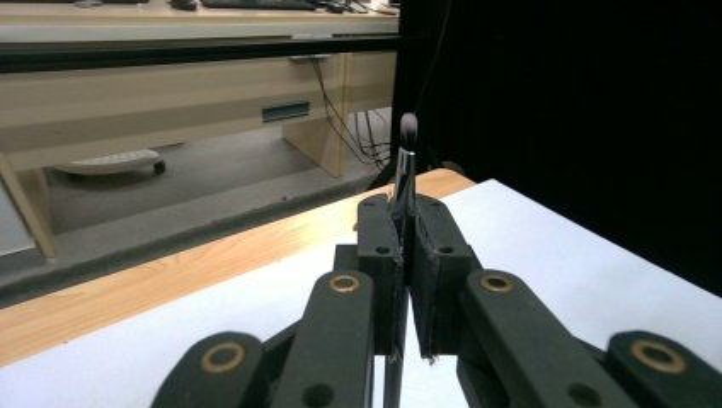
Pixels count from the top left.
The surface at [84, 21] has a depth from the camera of 988 mm.
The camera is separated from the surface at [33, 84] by 1020 mm.
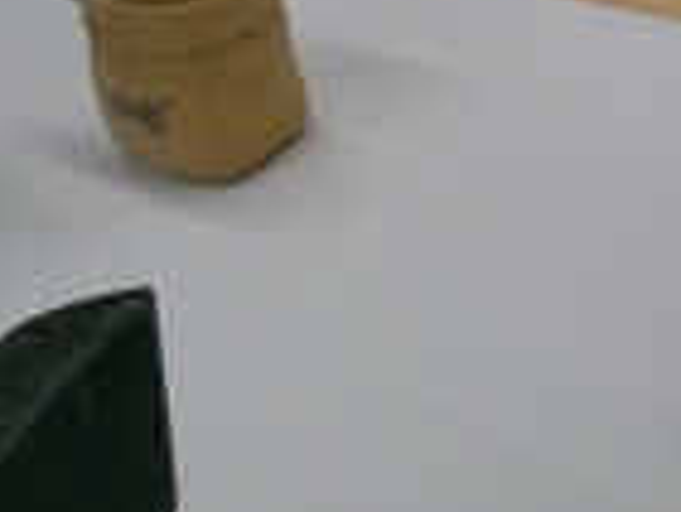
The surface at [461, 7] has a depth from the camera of 528 mm.
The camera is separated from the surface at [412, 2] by 541 mm.
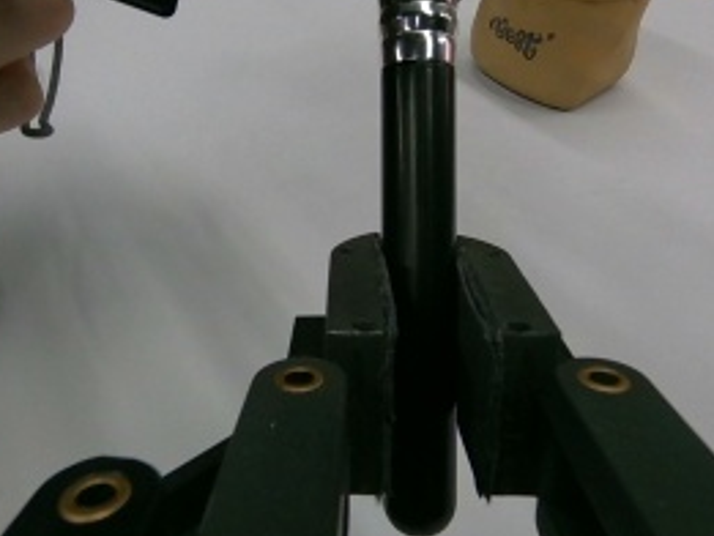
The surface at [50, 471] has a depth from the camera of 179 mm.
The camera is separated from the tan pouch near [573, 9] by 266 mm.
